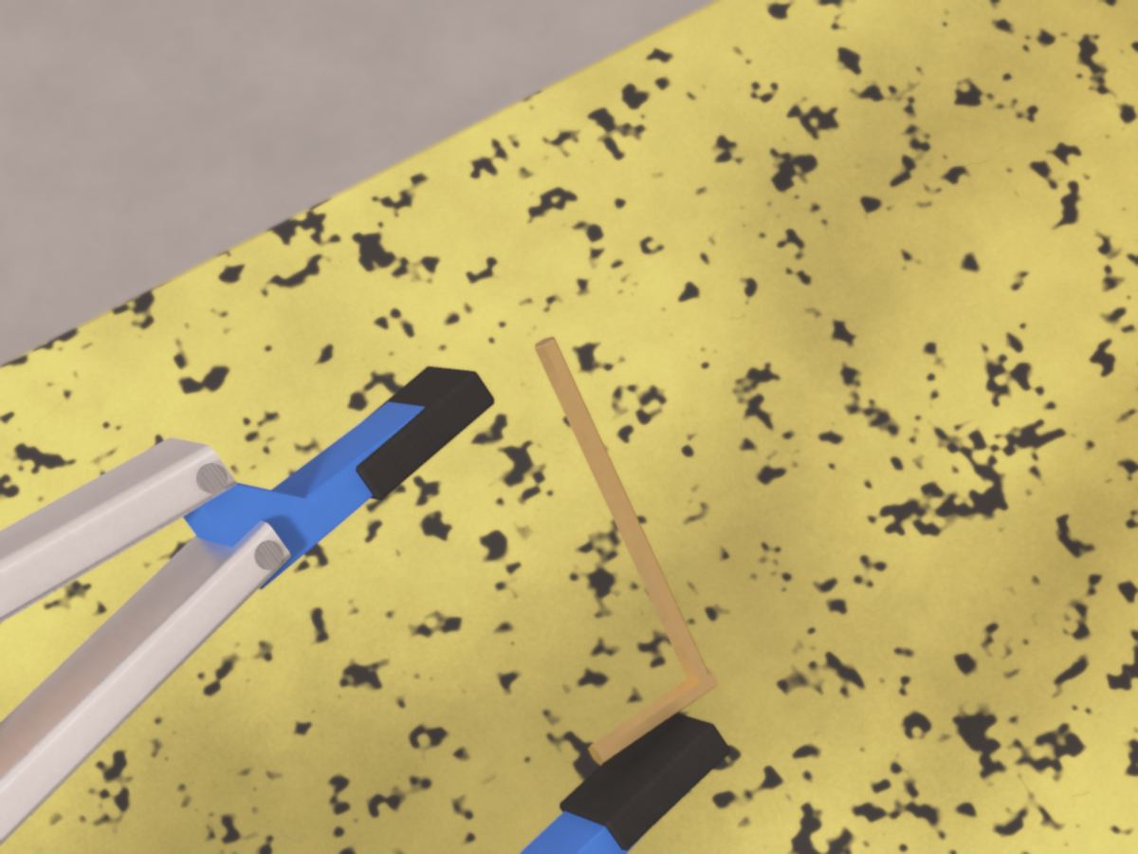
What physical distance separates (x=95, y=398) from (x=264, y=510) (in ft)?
1.103

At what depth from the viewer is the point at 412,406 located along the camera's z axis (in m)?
0.457

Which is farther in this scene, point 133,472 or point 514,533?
point 514,533

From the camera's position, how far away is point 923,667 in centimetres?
73.5

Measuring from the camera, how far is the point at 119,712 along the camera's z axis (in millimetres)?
429

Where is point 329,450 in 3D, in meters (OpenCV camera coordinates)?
(-0.038, 0.004, 0.460)

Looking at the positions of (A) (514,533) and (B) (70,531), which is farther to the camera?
(A) (514,533)

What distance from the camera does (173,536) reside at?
0.750 metres

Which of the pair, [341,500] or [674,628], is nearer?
[341,500]

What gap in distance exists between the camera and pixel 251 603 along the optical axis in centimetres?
74.2

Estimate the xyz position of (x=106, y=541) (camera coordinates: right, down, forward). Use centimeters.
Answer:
(-6.9, 1.7, 42.8)

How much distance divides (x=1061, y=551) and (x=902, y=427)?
0.054 meters

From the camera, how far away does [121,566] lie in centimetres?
74.6

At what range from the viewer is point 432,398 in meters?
0.455

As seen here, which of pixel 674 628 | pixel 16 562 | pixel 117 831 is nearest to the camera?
pixel 16 562

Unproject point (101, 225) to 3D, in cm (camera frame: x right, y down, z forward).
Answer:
(-28.2, -12.2, 173.8)

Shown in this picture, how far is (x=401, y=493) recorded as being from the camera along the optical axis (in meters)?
0.756

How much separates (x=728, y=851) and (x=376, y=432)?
0.287 meters

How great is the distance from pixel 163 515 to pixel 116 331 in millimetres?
352

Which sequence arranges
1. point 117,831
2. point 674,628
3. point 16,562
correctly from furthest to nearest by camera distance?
point 117,831 > point 674,628 > point 16,562

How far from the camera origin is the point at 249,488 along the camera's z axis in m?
0.440

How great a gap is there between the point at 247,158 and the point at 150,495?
4.420ft
